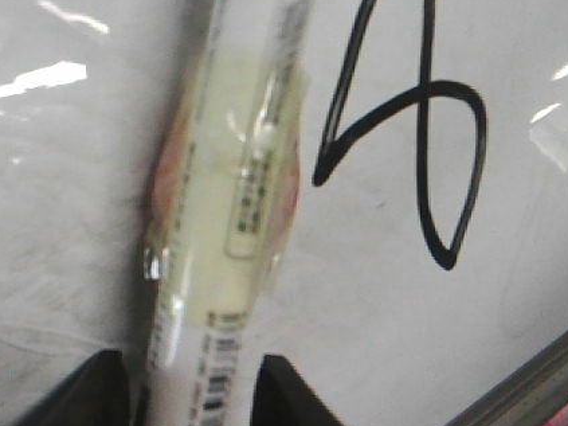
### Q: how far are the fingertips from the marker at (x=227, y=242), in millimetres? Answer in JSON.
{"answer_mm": 32}

